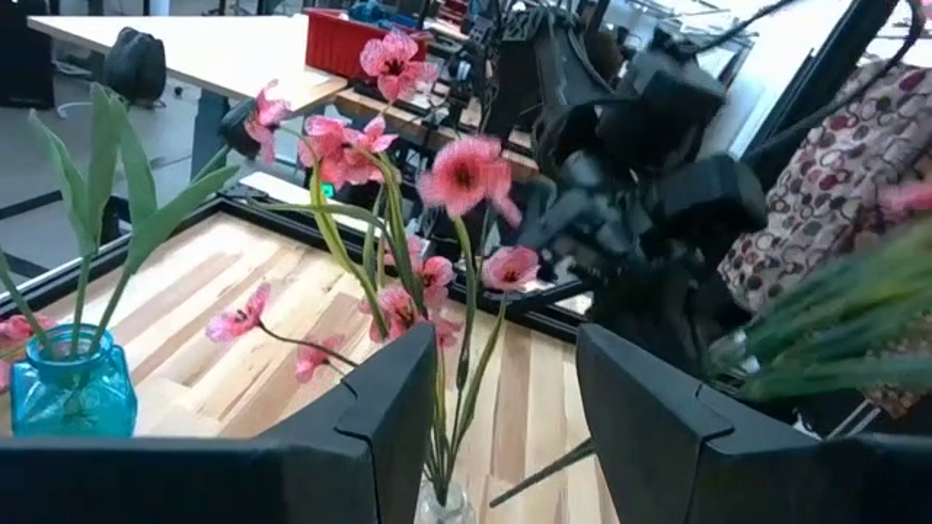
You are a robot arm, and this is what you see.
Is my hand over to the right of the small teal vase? yes
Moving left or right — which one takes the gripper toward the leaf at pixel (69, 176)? left
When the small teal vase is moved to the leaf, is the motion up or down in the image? up
